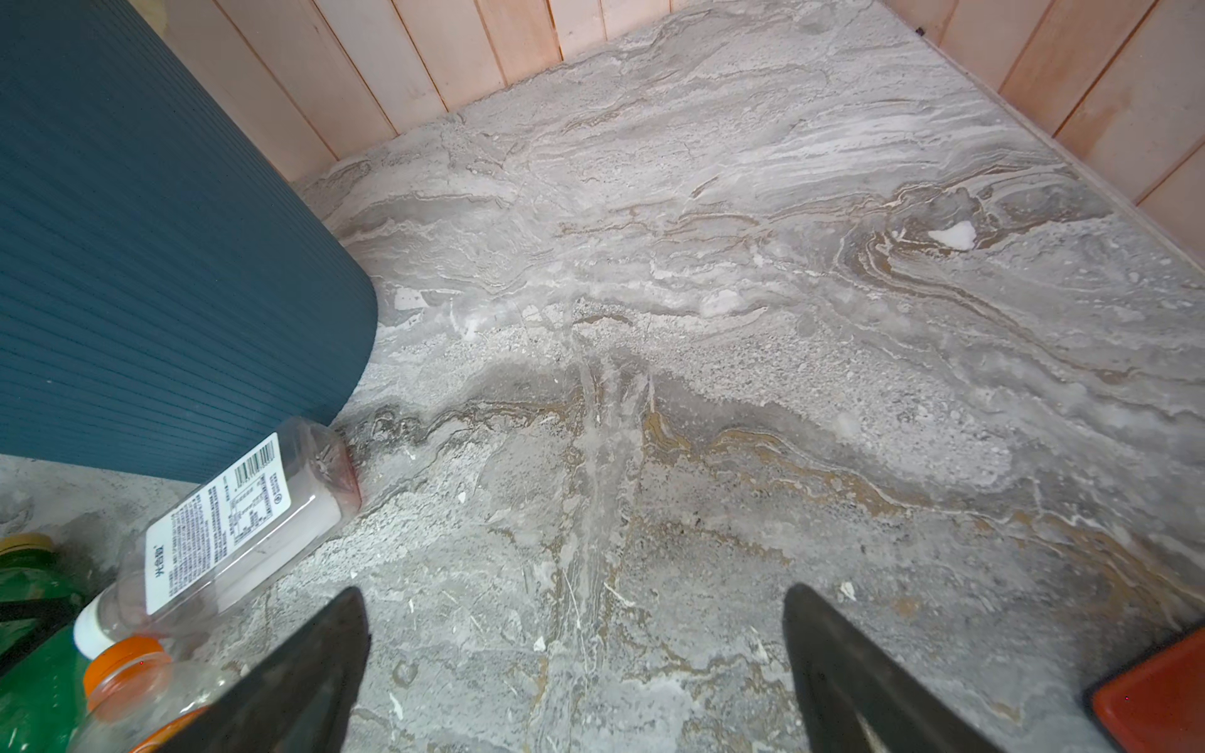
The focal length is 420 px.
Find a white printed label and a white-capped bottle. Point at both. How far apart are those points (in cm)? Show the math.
White printed label: pixel (198, 534), depth ≈ 24.2 cm
White-capped bottle: pixel (270, 508), depth ≈ 23.3 cm
Offset in the image plane ≈ 5.1 cm
Depth offset = 24.2 − 23.3 = 0.9 cm
Distance = √(offset in the image plane² + depth offset²) = √(5.1² + 0.9²) = 5.2 cm
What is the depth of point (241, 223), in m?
0.225
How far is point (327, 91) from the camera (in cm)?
43.7
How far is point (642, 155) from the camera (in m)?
0.330
